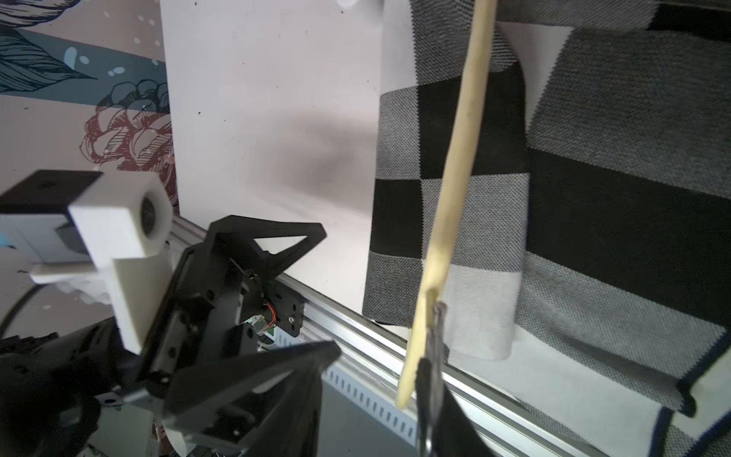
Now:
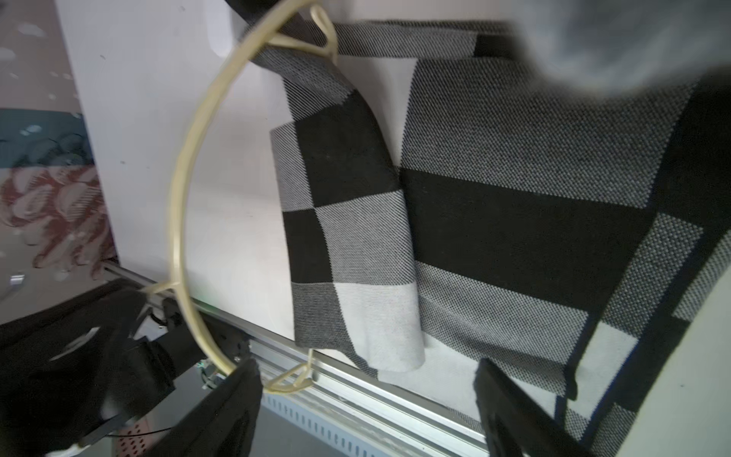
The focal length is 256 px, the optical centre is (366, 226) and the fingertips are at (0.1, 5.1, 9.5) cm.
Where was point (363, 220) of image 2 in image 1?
[474, 199]
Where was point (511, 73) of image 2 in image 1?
[697, 51]
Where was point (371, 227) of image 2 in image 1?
[482, 208]
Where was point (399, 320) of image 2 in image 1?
[498, 308]
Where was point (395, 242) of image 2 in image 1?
[509, 227]
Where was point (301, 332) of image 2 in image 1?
[373, 303]
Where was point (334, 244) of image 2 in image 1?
[432, 220]
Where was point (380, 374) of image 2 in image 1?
[451, 357]
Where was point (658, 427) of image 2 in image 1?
out of view
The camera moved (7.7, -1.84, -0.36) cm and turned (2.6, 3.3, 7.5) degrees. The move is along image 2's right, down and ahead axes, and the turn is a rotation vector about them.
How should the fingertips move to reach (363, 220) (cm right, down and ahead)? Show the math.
Same point in image 1: (474, 199)
Lens distortion: small
With the camera's turn undone = (474, 199) rotated by (-2.6, -3.3, -7.5) degrees = (453, 199)
Disparity in x = 453 - 363 = 90 px
Pixels from centre = 453 - 366 = 87 px
Depth = (focal length * move right - pixels from centre * move ahead) / disparity = (256 * 7.7 - 87 * (-0.36)) / 90 = (1971.2 - (-31.32)) / 90 = 2002.52 / 90 = 22.3 cm
Right of the camera = (x - centre x) * depth / focal length = (363 - 366) * 22.3 / 256 = -0.3 cm
Down from the camera = (y - centre y) * depth / focal length = (220 - 226) * 22.3 / 256 = -0.5 cm
Offset = (right, down, depth) - fingertips = (-0.3, -0.5, 22.3) - (0.1, 5.1, 9.5) = (-0.4, -5.6, 12.8) cm
Is that point where the fingertips would close? no
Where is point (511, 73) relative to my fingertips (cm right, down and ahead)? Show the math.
Same point in image 1: (697, 51)
Lens distortion: small
With the camera's turn undone = (697, 51) rotated by (-2.6, -3.3, -7.5) degrees = (629, 42)
Disparity in x = 629 - 511 = 118 px
Pixels from centre = 629 - 366 = 263 px
Depth = (focal length * move right - pixels from centre * move ahead) / disparity = (256 * 7.7 - 263 * (-0.36)) / 118 = (1971.2 - (-94.68)) / 118 = 2065.88 / 118 = 17.5 cm
Right of the camera ~ 9.9 cm
Down from the camera ~ -9.7 cm
Offset = (right, down, depth) - fingertips = (9.9, -9.7, 17.5) - (0.1, 5.1, 9.5) = (9.8, -14.8, 8.0) cm
Is that point where the fingertips would close? no
